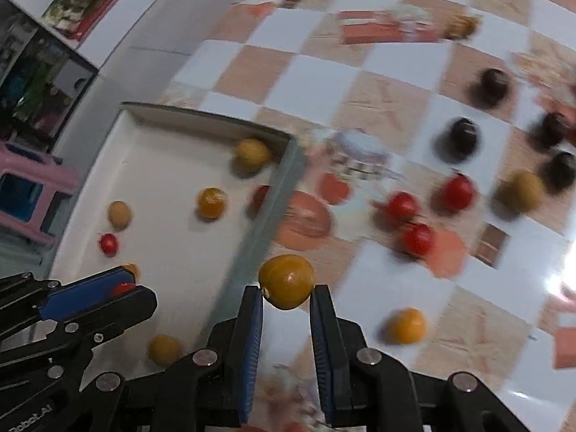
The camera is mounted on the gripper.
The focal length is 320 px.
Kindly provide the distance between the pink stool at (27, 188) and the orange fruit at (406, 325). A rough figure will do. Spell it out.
One hundred sixty-two centimetres.
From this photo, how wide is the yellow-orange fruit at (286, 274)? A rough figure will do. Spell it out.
Two centimetres.
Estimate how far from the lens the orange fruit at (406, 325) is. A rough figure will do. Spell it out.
Seventeen centimetres.
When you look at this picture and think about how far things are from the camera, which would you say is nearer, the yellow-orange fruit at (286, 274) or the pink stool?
The yellow-orange fruit.
